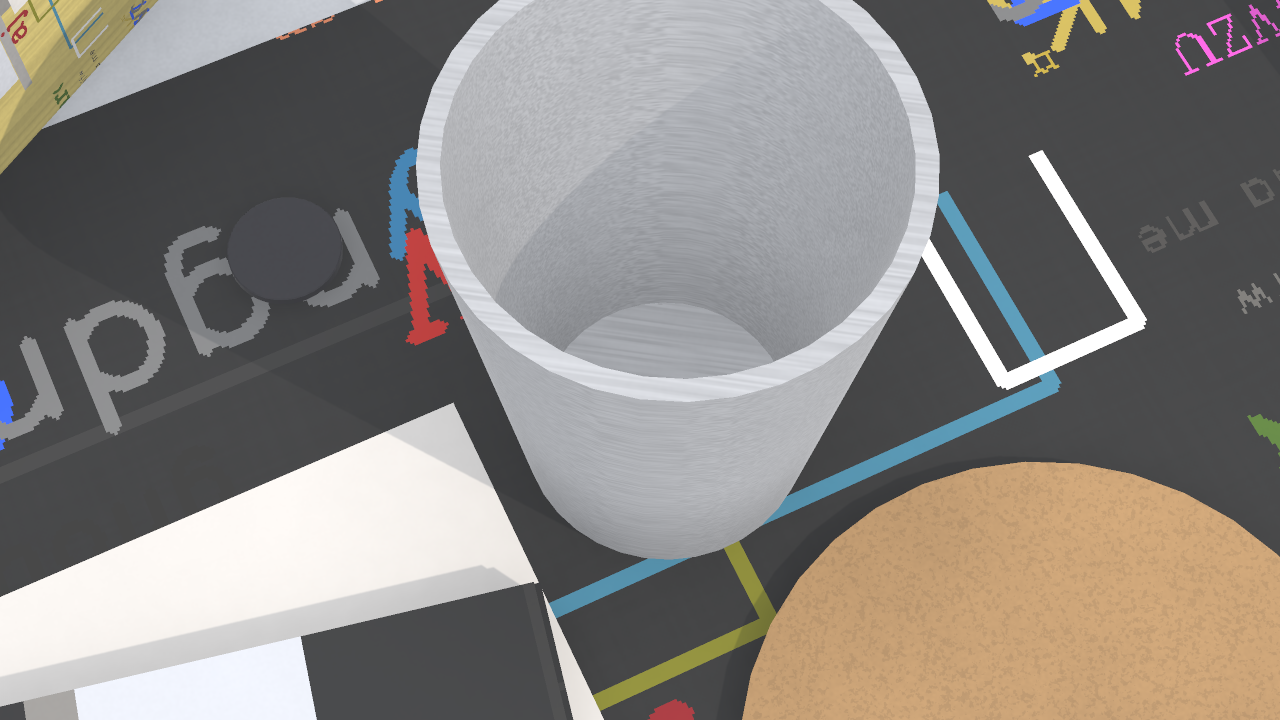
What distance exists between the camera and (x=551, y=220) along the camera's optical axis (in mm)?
332

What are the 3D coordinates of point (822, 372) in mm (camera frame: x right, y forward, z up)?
(22, 273, -2)

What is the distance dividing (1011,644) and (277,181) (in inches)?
5.70

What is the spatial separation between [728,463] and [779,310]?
0.057 m

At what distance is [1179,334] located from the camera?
36.9 cm

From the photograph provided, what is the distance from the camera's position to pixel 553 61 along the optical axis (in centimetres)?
30.2

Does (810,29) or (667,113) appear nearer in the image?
(810,29)

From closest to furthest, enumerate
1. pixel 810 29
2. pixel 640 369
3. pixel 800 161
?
pixel 810 29, pixel 800 161, pixel 640 369

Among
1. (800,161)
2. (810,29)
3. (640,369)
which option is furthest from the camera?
(640,369)

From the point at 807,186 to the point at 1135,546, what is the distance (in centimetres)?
8.2

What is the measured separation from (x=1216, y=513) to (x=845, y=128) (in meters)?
0.098

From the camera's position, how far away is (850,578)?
34.8 centimetres

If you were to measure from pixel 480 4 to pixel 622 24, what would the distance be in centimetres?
9.7

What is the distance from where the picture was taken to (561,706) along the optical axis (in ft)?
1.095

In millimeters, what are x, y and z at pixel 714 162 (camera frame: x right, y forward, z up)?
(11, 330, 29)

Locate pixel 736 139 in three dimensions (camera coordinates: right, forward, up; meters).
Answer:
(0.014, 0.324, 0.032)

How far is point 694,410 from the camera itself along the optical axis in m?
0.271

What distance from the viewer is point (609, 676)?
346 millimetres

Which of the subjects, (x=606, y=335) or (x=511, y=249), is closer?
(x=511, y=249)

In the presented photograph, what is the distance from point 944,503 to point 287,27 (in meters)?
0.143

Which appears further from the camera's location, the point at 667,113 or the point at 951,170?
the point at 951,170

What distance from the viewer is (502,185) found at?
1.020 feet

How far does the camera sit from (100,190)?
37.9 centimetres
